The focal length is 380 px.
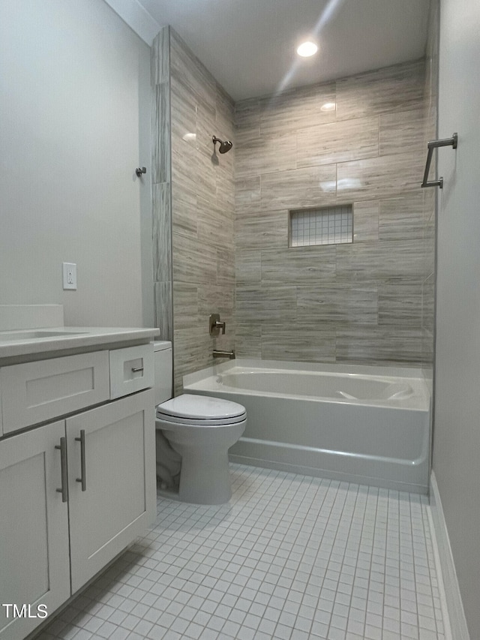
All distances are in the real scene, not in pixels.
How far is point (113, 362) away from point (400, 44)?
8.39 feet

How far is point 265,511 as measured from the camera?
5.67ft

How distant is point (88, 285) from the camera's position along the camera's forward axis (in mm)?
1795

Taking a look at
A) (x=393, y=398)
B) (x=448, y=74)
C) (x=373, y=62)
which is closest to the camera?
(x=448, y=74)

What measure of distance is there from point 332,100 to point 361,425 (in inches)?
87.9

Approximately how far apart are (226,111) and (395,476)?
8.81ft

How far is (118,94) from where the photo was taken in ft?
6.46

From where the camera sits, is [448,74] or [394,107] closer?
[448,74]

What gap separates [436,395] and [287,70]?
2.29 m

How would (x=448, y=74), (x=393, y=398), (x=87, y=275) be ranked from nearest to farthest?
(x=448, y=74), (x=87, y=275), (x=393, y=398)

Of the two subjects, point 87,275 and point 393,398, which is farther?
point 393,398

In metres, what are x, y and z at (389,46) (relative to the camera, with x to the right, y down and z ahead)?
(0.93, -1.69, 2.37)

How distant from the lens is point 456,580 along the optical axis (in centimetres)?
104

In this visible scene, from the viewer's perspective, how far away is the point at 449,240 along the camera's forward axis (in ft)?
4.46

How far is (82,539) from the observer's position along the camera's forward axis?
3.53 ft

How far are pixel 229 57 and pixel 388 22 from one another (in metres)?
0.95

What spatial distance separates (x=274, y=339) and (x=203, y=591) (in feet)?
6.19

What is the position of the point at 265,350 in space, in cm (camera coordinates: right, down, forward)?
(20, 24, 297)

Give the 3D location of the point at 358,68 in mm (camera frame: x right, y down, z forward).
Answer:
(798, -1696, 2586)

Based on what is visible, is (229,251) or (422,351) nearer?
(422,351)

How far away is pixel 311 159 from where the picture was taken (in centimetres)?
279

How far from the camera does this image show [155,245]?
7.32 ft

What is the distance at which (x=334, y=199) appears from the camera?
2.73 meters
